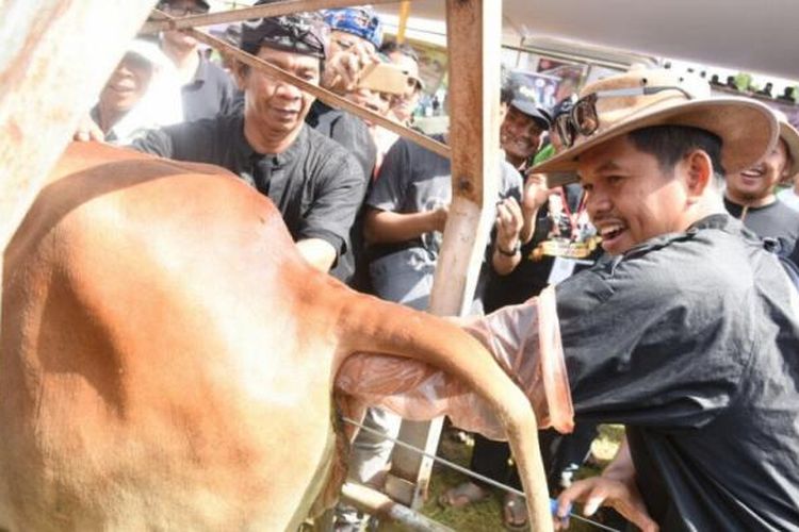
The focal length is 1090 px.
If you stretched a string from the blue cap near (x=357, y=22) straight to the smartphone near (x=384, y=78), how long would it be?
a: 260 centimetres
b: 32 centimetres
c: 129 centimetres
d: 64 centimetres
b
How wide does the smartphone measure?
a: 8 centimetres
b: 4 centimetres
a
Longest visible extent of the smartphone?
a: 7 centimetres
b: 13 centimetres
b
